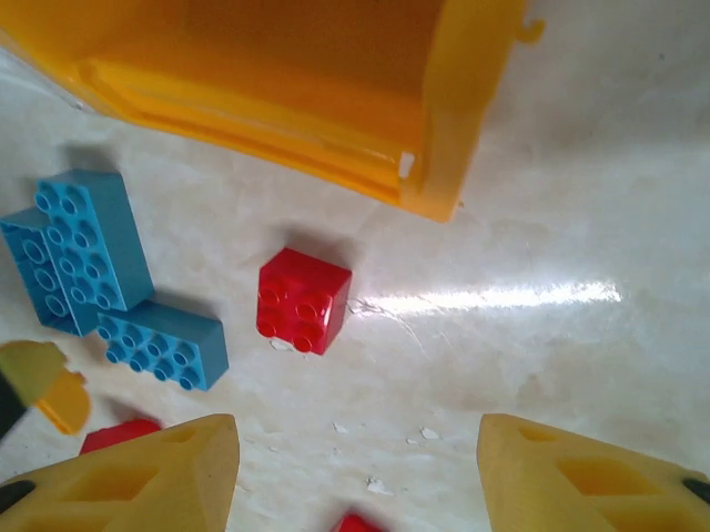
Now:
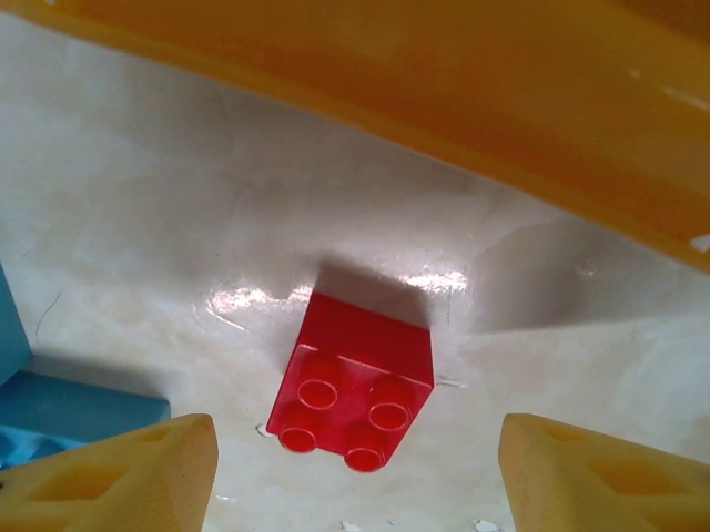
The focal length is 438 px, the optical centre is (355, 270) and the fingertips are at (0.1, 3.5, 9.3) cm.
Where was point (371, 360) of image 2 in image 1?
[301, 280]
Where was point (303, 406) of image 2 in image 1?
[264, 305]
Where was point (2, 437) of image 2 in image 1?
[135, 330]
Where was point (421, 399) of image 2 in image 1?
[324, 303]
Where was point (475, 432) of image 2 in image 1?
[400, 351]
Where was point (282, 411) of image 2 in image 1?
[258, 313]
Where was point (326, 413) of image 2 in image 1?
[280, 314]
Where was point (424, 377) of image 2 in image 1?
[331, 292]
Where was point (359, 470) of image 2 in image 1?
[301, 351]
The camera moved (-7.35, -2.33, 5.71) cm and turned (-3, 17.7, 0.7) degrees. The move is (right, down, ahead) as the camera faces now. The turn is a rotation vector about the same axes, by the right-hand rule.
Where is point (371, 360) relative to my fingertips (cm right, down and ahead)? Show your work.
In image 1: (301, 280)
Lens distortion: small
Corrected for the turn = (301, 280) rotated by (3, -17.7, -0.7) degrees = (153, 258)
Parallax in x = 153 - 371 = -218 px
Pixels from centre = 153 - 355 = -202 px
Depth = (focal length · move right - pixels from centre · move ahead) / parallax = (438 · (-7.35) - (-202) · 5.71) / (-218) = (-3219.3 - (-1153.42)) / (-218) = -2065.88 / (-218) = 9.5 cm
Right of the camera = (x - centre x) · depth / focal length = (371 - 355) · 9.5 / 438 = 0.3 cm
Down from the camera = (y - centre y) · depth / focal length = (360 - 270) · 9.5 / 438 = 2.0 cm
From the fingertips = (right, down, depth) - fingertips = (0.3, 2.0, 9.5) - (0.1, 3.5, 9.3) = (0.2, -1.5, 0.2) cm
Between the fingers? maybe
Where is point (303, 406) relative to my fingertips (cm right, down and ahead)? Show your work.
In image 1: (264, 305)
Lens distortion: small
Corrected for the turn = (264, 305) rotated by (3, -17.7, -0.7) degrees = (109, 287)
Parallax in x = 109 - 303 = -194 px
Pixels from centre = 109 - 355 = -246 px
Depth = (focal length · move right - pixels from centre · move ahead) / parallax = (438 · (-7.35) - (-246) · 5.71) / (-194) = (-3219.3 - (-1404.66)) / (-194) = -1814.64 / (-194) = 9.4 cm
Right of the camera = (x - centre x) · depth / focal length = (303 - 355) · 9.4 / 438 = -1.1 cm
Down from the camera = (y - centre y) · depth / focal length = (406 - 270) · 9.4 / 438 = 2.9 cm
From the fingertips = (right, down, depth) - fingertips = (-1.1, 2.9, 9.4) - (0.1, 3.5, 9.3) = (-1.2, -0.6, 0.1) cm
Between the fingers? yes
